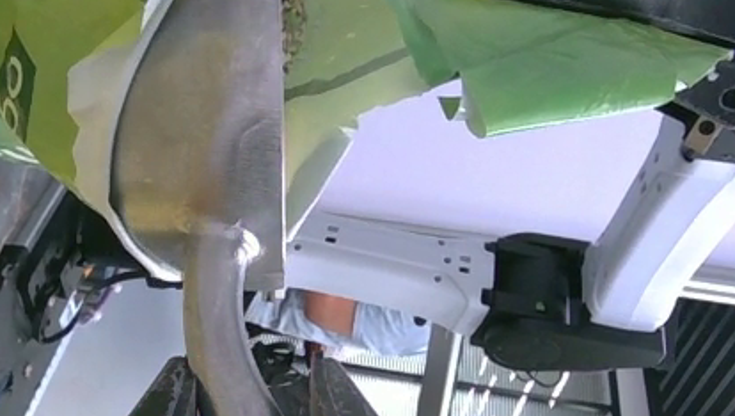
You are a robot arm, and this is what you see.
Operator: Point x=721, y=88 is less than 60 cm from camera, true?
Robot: Yes.
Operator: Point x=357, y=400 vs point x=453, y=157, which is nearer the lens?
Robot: Point x=357, y=400.
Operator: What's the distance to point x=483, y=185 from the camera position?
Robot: 92.3 cm.
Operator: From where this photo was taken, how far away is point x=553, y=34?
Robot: 24.7 cm.
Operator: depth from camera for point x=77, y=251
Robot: 60.7 cm.
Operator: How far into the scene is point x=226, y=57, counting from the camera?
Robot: 15.5 cm.
